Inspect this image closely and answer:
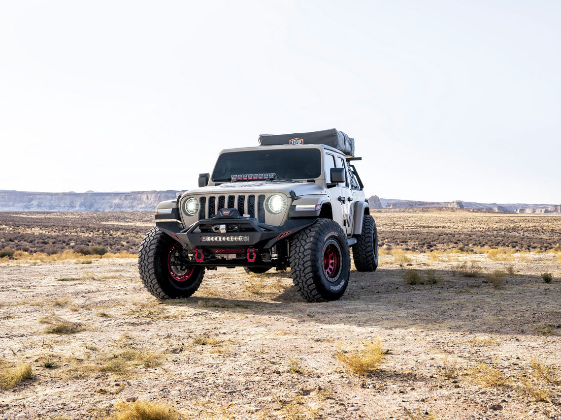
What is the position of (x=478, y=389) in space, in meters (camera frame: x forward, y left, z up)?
(3.55, -1.45, -1.32)

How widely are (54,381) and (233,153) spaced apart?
6209mm

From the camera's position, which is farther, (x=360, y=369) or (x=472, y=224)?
(x=472, y=224)

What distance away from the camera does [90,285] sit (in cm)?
1027

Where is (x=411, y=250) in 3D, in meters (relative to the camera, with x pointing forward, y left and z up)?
(33.42, -9.06, -2.81)

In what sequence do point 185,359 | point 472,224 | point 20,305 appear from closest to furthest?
1. point 185,359
2. point 20,305
3. point 472,224

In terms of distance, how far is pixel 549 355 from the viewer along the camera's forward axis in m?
4.37

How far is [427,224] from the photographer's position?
7273cm

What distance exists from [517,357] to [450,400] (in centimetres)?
130

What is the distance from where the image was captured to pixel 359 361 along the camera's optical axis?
3972mm

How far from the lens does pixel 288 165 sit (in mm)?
9044

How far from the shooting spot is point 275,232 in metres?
7.07

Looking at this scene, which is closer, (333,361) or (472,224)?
(333,361)

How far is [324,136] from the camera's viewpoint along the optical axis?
37.2 feet

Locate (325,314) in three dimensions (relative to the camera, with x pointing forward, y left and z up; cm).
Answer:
(659, -61, -143)

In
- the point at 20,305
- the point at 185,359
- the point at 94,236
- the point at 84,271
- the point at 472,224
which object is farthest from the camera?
the point at 472,224

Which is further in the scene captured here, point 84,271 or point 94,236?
point 94,236

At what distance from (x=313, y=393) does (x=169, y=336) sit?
8.03 feet

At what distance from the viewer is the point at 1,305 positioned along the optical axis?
7.68 meters

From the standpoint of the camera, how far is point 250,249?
7180 millimetres

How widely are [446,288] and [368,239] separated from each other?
9.82 feet

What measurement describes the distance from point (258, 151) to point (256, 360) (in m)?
5.56

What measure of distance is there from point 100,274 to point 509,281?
9.67 metres
